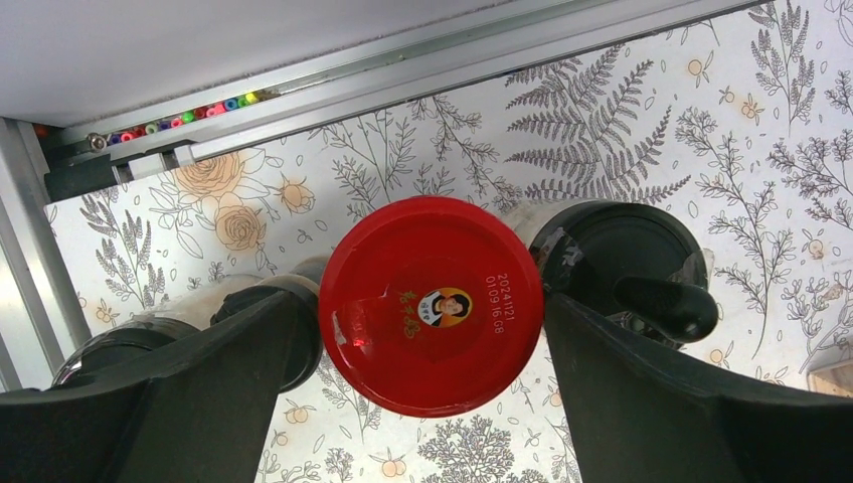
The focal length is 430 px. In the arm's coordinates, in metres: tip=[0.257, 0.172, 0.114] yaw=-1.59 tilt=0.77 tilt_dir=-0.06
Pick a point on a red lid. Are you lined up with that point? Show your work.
Red lid: pixel (431, 291)
Where the gripper would land, going straight down: (420, 302)
Offset right in the picture ≈ 0.002 m
Offset up in the picture ≈ 0.009 m
Picture right, in the arm's axes = (cos(yaw), sin(yaw)) = (cos(-1.59), sin(-1.59)) = (-0.019, -1.000)
Picture up, in the arm's axes = (-sin(yaw), cos(yaw)) = (1.000, -0.019)
Move = offset right * picture right + offset up * picture up = 0.002 * (-0.019, -1.000) + 0.009 * (1.000, -0.019) = (0.009, -0.002) m
New position = tip + move = (0.257, 0.172) + (0.009, -0.002) = (0.266, 0.170) m
Length of the move = sqrt(0.009^2 + (-0.002)^2) = 0.009 m
Lined up (within 0.02 m)? 0.009 < 0.02, so yes
